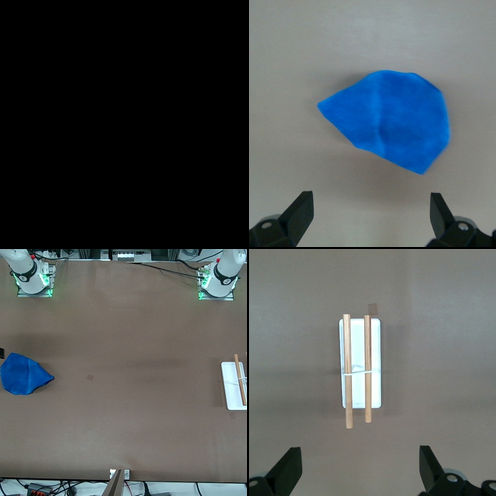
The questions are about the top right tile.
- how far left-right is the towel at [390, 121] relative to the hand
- Right 2.1 centimetres.
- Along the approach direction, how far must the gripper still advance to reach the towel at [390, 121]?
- 24.9 centimetres.
